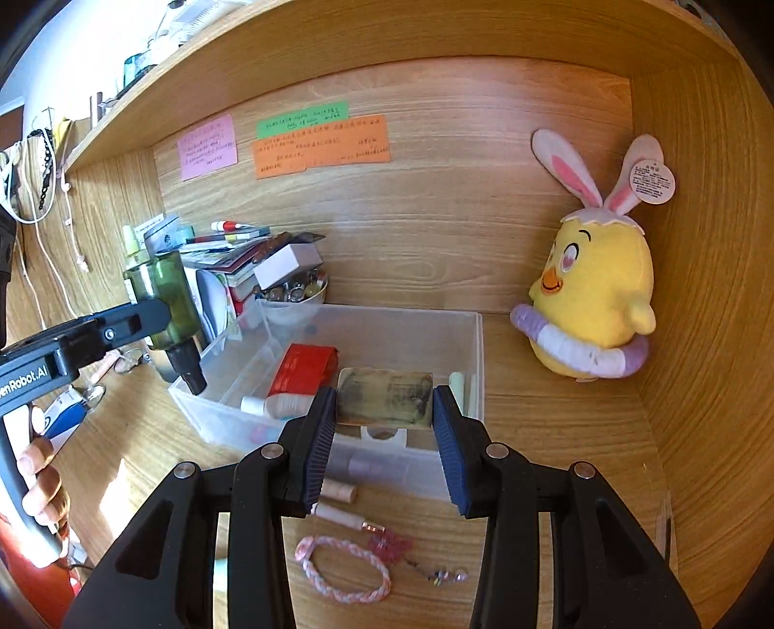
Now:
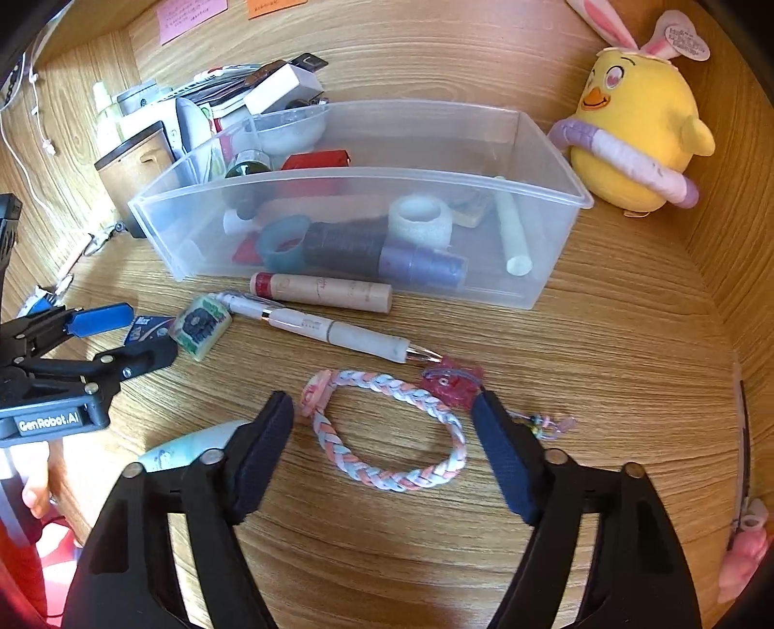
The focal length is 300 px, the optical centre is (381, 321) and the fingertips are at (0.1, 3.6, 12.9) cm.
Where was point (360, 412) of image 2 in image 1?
[331, 559]
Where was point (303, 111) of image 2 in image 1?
[303, 290]
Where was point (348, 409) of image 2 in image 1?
[324, 556]
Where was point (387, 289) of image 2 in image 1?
[351, 489]
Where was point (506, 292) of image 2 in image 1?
[437, 487]
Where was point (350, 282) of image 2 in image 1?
[329, 481]
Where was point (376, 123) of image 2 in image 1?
[359, 318]
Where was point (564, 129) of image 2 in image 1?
[518, 320]
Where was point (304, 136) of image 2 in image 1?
[303, 314]
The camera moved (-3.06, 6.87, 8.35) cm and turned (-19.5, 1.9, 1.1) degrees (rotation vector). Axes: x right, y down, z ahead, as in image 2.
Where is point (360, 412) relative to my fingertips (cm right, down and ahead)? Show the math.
Same point in image 1: (331, 559)
Lens distortion: too large to triangulate
Estimated depth ≈ 12.6 cm
Right of the camera ≈ -0.9 cm
Down from the camera ≈ 4.0 cm
Offset = (right, down, depth) - fingertips = (-0.9, 4.0, 12.6) - (0.1, 3.6, 12.9) = (-1.0, 0.4, -0.3) cm
Would closing now pinch that exact spot? yes
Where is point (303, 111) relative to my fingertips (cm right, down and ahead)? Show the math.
Same point in image 1: (303, 290)
Lens distortion: too large to triangulate
Estimated depth ≈ 21.4 cm
Right of the camera ≈ -7.0 cm
Down from the camera ≈ -19.0 cm
Offset = (right, down, depth) - fingertips = (-7.0, -19.0, 21.4) - (0.1, 3.6, 12.9) = (-7.1, -22.6, 8.5) cm
Would closing now pinch that exact spot? no
